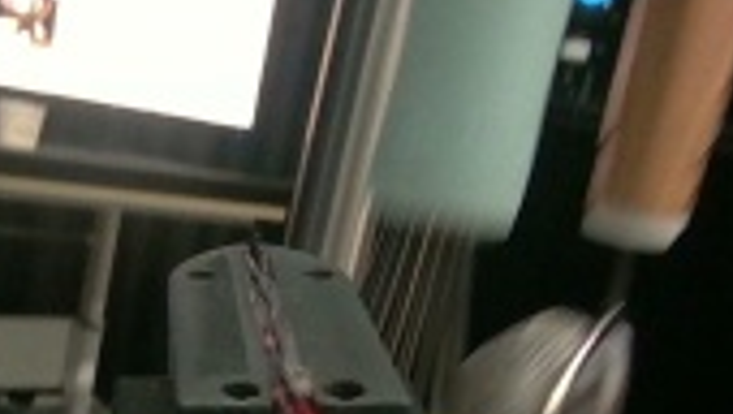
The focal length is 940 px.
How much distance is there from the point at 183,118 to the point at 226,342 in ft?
5.926

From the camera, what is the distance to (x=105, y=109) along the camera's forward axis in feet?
5.824

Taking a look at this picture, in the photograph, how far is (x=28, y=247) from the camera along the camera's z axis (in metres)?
1.973

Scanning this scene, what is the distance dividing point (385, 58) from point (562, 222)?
1306 mm

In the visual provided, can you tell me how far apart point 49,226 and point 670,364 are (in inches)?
49.82

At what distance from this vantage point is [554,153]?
1.485 meters

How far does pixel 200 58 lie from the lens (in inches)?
72.67

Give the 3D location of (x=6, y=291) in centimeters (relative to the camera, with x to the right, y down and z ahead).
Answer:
(-78.9, 18.0, 195.9)

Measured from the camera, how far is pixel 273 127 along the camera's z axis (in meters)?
2.473

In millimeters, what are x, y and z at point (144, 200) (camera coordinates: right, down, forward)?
(-317, -11, 1320)

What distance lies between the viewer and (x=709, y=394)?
1.416 m

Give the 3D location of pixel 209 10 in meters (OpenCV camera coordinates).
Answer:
(-0.308, -0.379, 1.834)

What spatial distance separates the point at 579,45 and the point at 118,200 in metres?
0.769

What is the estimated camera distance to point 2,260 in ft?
6.352

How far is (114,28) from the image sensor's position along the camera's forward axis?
172.3 cm

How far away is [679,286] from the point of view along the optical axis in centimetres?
146.0
